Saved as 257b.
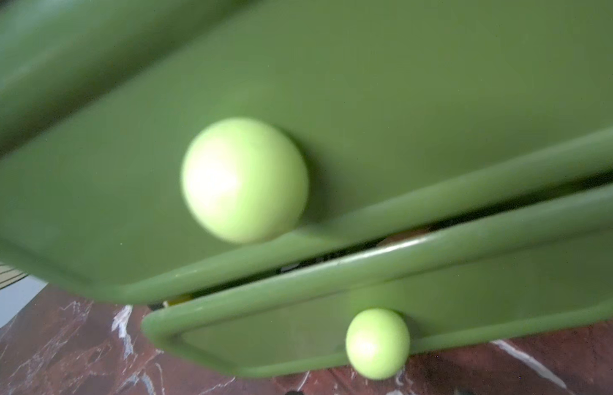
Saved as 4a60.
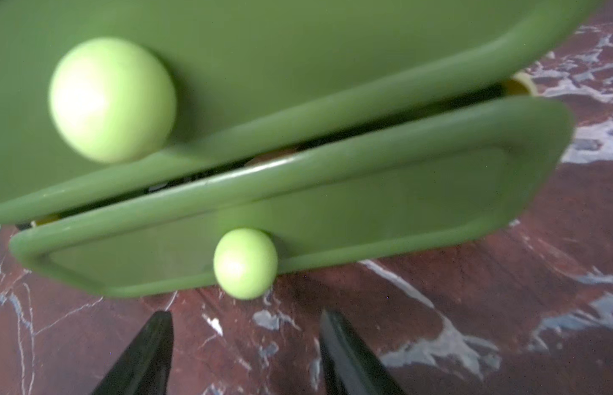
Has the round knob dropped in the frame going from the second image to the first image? yes
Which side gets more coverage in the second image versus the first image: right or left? right
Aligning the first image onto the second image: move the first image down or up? up
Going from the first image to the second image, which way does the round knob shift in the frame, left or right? left
